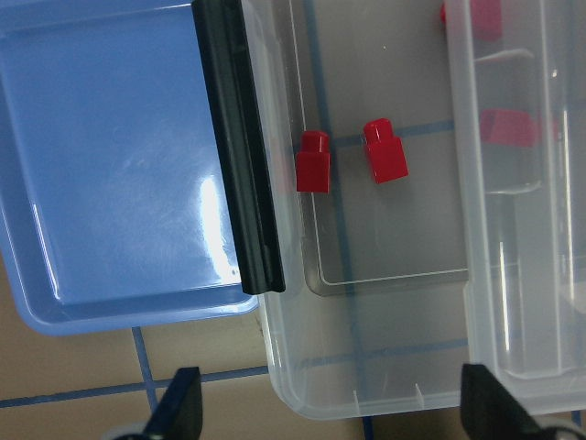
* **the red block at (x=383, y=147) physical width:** 3.2 cm
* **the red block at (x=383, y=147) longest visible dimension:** 5.8 cm
